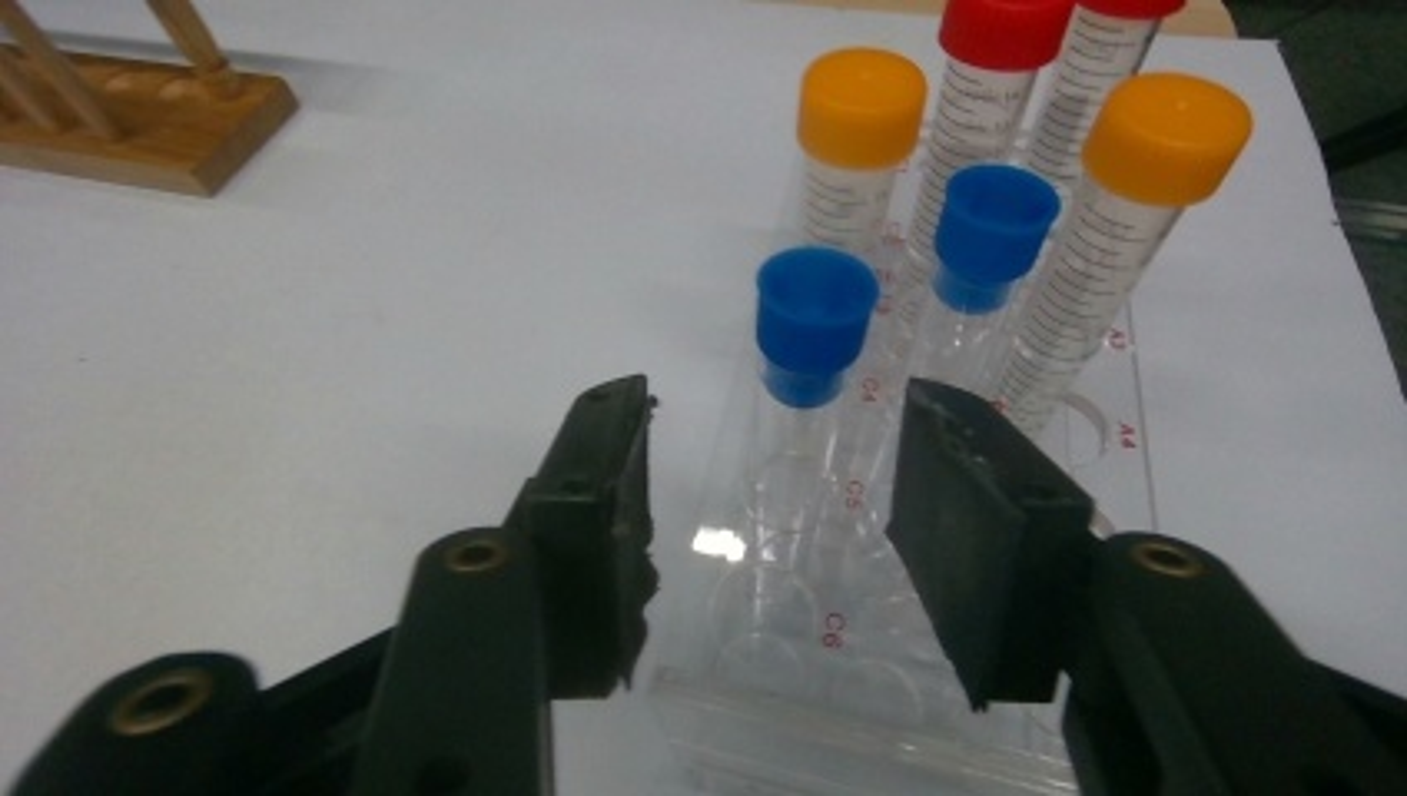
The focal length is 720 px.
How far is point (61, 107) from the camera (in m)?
0.306
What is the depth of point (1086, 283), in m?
0.131
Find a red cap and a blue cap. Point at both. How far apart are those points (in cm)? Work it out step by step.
Red cap: at (1000, 34), depth ~ 12.0 cm
Blue cap: at (817, 290), depth ~ 10.0 cm
Offset across the image ~ 5.7 cm
Depth offset = 12.0 - 10.0 = 2.0 cm
Total distance = sqrt(offset across the image**2 + depth offset**2) = sqrt(5.7**2 + 2.0**2) = 6.0 cm
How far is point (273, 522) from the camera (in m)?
0.211
